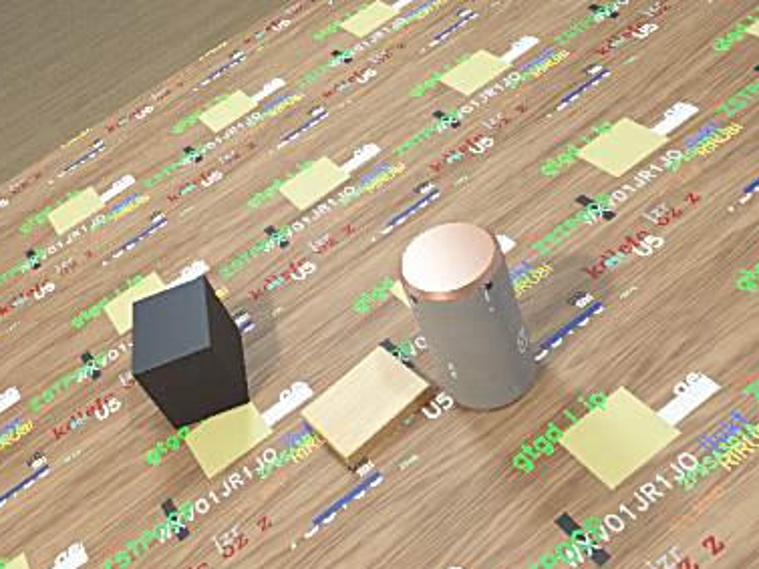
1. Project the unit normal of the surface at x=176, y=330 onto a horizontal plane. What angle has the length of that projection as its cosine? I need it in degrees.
90
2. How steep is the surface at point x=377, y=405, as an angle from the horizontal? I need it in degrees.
0
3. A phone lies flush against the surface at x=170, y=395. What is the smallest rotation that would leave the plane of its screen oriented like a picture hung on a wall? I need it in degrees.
0
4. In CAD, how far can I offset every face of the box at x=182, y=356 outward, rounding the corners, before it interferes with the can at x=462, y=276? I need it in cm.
15.3
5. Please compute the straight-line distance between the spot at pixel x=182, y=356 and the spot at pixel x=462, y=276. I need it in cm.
22.3
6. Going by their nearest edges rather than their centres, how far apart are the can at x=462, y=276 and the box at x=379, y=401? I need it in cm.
0.9
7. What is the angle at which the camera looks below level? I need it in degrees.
44
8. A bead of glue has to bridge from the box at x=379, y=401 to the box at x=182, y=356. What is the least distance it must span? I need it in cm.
5.5
